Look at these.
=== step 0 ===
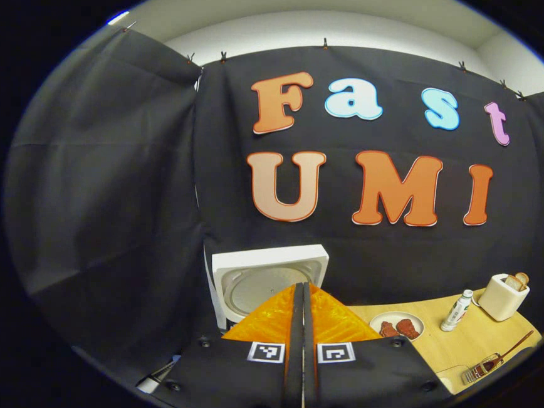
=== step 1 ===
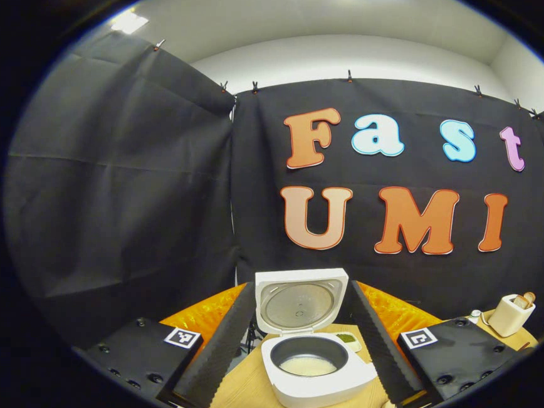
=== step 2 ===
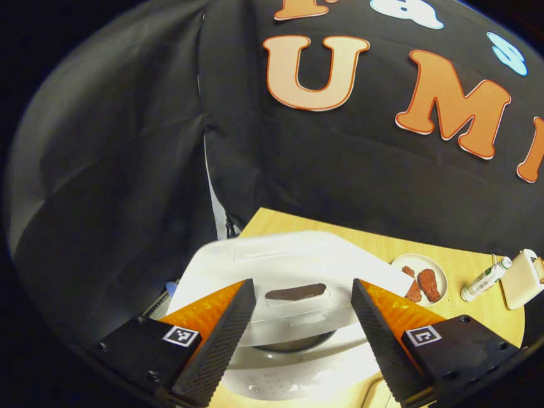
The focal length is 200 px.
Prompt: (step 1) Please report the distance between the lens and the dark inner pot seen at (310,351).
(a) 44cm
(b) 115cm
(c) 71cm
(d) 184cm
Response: a

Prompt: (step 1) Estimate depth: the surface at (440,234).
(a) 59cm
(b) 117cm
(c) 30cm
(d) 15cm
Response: a

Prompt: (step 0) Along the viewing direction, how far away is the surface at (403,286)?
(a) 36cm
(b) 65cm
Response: b

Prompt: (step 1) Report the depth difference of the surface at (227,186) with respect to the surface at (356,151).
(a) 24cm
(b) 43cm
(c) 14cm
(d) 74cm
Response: a

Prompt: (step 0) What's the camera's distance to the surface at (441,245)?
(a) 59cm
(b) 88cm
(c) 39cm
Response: a

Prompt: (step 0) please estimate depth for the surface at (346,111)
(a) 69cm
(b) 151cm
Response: a

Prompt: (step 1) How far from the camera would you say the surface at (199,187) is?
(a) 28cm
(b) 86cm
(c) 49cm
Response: b

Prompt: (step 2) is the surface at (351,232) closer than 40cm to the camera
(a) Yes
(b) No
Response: b

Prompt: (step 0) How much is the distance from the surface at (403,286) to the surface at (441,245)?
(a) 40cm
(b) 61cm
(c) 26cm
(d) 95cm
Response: c

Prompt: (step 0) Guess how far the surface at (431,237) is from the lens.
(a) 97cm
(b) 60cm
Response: b

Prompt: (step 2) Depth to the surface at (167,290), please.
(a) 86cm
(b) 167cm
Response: a

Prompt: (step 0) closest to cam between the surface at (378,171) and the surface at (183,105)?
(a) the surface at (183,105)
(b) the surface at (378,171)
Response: b

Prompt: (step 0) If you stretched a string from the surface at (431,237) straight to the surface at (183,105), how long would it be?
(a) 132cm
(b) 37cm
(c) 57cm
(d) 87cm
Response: a

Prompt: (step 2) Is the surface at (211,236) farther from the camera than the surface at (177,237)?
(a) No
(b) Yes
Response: b

